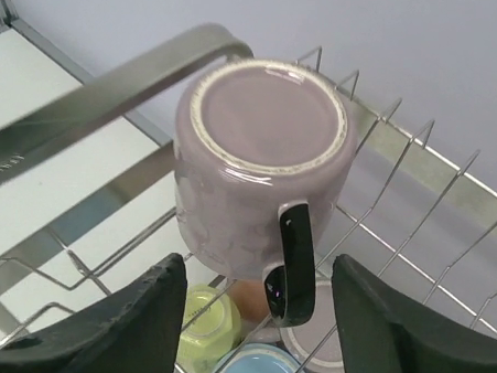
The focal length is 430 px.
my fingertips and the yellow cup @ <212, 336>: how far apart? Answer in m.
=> roughly 0.276 m
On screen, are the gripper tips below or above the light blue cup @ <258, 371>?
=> above
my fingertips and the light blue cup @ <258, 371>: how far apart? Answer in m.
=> roughly 0.295 m
